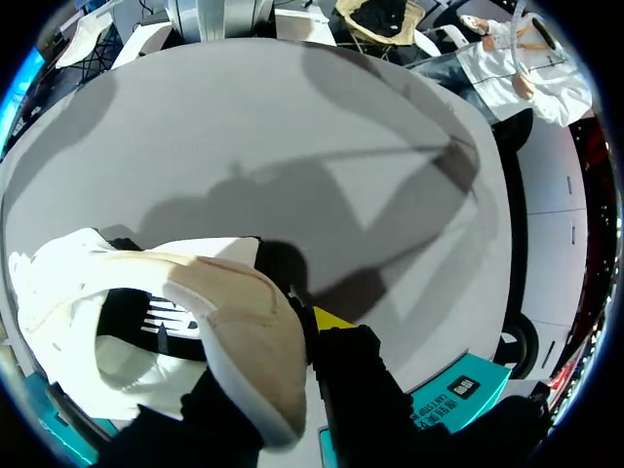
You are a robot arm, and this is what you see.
Query: How far back from the lens is the spot at x=412, y=147 in centimeters?
Result: 26.1
Query: Please report the distance between the lens and the spot at x=207, y=171. [centimeters]
Result: 18.7
Query: which is deeper the spot at x=353, y=204 or the spot at x=453, y=96
Result: spot at x=453, y=96
